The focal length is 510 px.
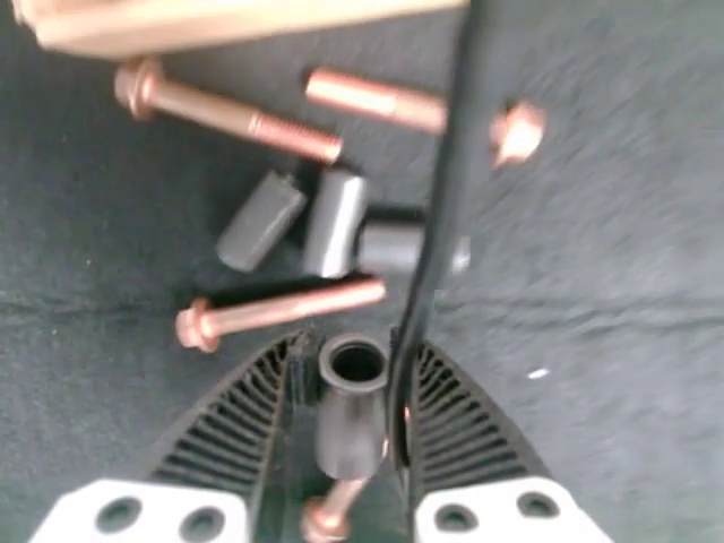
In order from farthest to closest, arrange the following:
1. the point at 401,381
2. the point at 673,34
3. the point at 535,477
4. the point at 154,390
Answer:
the point at 154,390
the point at 673,34
the point at 401,381
the point at 535,477

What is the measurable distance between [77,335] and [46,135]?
91mm

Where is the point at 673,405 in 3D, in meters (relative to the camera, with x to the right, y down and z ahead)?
(0.123, 0.055, 0.200)

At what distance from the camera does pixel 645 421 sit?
203 mm

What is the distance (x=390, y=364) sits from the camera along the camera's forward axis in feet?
0.40

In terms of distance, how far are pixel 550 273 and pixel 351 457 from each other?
11.2 centimetres

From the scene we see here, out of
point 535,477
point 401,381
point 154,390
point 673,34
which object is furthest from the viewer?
point 154,390

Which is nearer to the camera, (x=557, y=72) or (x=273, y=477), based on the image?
(x=273, y=477)

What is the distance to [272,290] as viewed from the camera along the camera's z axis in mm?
219

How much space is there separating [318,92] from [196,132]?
0.184 feet

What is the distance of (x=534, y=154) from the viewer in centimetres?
19.1

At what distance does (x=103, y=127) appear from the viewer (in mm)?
219

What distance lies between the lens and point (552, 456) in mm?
213

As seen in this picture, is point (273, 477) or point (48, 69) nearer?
point (273, 477)

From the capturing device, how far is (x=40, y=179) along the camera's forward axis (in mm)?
229

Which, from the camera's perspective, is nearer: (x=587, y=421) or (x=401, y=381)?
(x=401, y=381)

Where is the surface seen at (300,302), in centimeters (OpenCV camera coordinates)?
(-2.2, 1.6, 20.8)

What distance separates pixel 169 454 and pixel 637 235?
17.6 centimetres

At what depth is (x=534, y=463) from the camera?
86 mm

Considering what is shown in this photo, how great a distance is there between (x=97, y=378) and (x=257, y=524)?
0.654ft

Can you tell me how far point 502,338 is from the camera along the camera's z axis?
0.21m

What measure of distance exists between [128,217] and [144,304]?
40mm

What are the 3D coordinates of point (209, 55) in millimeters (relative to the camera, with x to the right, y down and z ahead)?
(-57, -81, 201)
